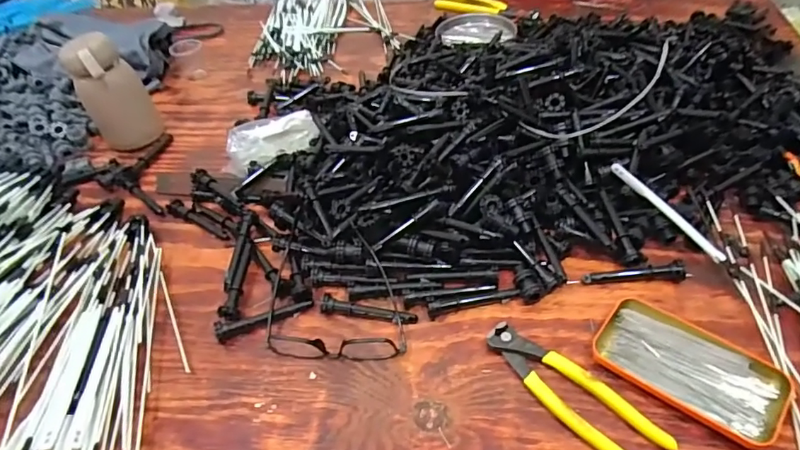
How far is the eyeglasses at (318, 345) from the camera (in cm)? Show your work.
Edge pixels: (266, 325), (403, 325)
True span ≈ 13.3 cm
Apparent span = 403 - 266 = 137 px
Focal length ≈ 500 px
Distance from the camera = focal length × true span / apparent span = 500 × 13.3 / 137 = 48.5 cm
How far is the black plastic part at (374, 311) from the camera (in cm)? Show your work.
Edge pixels: (320, 301), (415, 323)
True span ≈ 9.5 cm
Apparent span = √((415 - 320)² + (323 - 301)²) = 98 px
Distance from the camera = focal length × true span / apparent span = 500 × 9.5 / 98 = 48.5 cm
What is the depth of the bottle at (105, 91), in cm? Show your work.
Edge pixels: (78, 35), (145, 147)
True span ≈ 17.5 cm
Apparent span = √((145 - 78)² + (147 - 35)²) = 131 px
Distance from the camera = focal length × true span / apparent span = 500 × 17.5 / 131 = 66.8 cm
